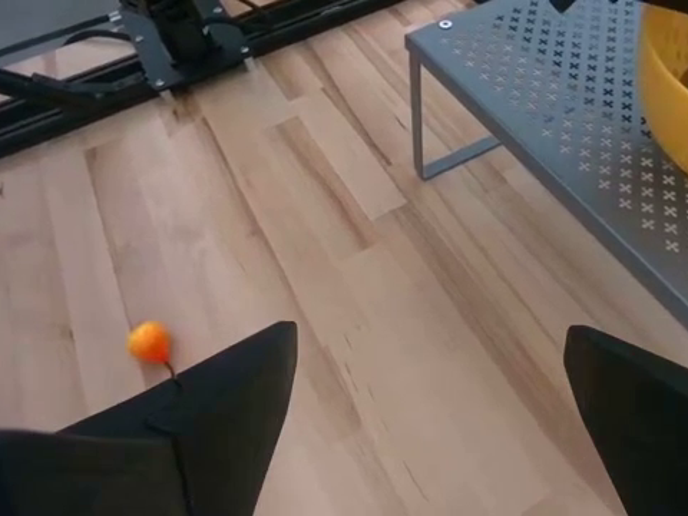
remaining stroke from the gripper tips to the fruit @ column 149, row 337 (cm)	22
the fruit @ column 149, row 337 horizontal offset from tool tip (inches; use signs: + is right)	-8
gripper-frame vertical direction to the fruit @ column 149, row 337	down
